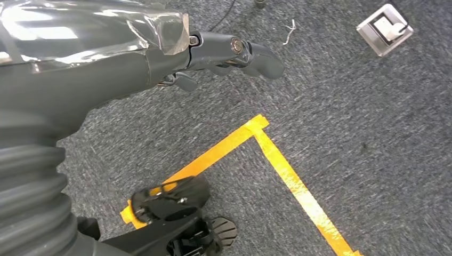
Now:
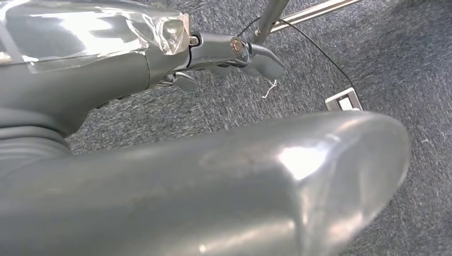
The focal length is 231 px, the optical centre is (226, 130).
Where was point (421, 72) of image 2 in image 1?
out of view
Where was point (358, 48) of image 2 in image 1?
out of view
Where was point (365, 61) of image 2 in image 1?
out of view
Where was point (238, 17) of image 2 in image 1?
out of view
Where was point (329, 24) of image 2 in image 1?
out of view
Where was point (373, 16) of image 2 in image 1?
out of view
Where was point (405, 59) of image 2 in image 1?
out of view
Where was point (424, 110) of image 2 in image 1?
out of view
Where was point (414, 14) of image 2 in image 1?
out of view
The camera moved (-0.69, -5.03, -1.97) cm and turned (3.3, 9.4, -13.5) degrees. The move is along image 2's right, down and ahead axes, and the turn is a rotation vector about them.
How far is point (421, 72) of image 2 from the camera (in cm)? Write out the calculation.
Match in image 1: out of view, so can't triangulate
Estimated depth ≈ 54.4 cm
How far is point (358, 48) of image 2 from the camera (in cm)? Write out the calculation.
Match in image 1: out of view, so can't triangulate
Estimated depth ≈ 53.1 cm
